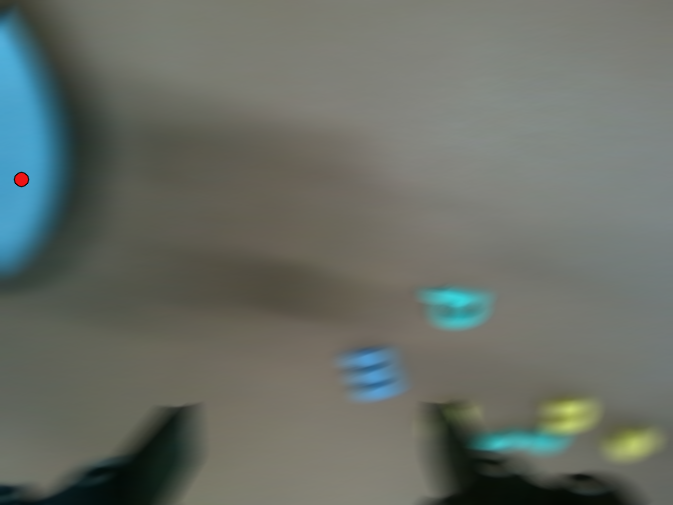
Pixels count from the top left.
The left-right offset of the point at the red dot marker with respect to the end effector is 16.7 centimeters to the left.
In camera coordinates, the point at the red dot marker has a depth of 22.4 centimeters.
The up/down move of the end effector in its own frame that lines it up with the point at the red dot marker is 10.0 centimeters up.
